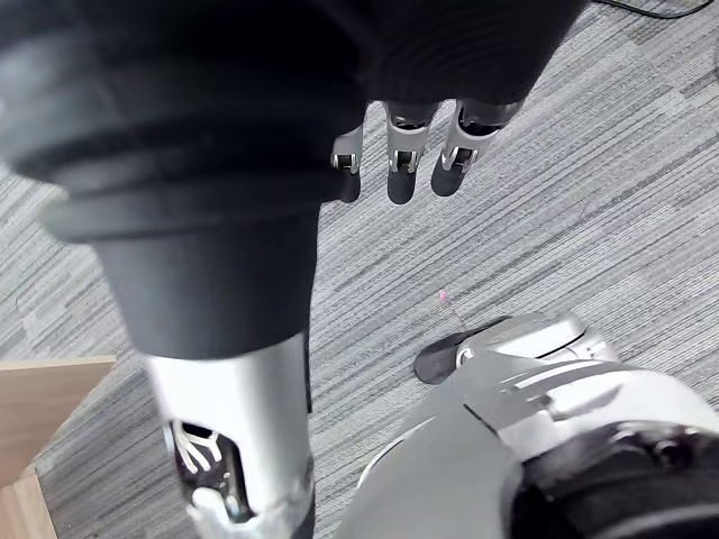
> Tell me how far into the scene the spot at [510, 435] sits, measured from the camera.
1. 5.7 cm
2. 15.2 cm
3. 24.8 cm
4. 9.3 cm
4. 9.3 cm
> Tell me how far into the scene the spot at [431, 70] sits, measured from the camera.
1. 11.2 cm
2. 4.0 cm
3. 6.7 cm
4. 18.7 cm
3. 6.7 cm
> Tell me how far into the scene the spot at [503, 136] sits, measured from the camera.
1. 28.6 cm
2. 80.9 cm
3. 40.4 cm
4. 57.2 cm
4. 57.2 cm
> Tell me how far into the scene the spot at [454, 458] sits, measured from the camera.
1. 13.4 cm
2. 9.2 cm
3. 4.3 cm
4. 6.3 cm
2. 9.2 cm
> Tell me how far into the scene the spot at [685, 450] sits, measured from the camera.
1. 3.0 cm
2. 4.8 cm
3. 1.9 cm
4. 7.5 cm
4. 7.5 cm
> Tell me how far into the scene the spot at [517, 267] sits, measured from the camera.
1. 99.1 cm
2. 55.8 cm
2. 55.8 cm
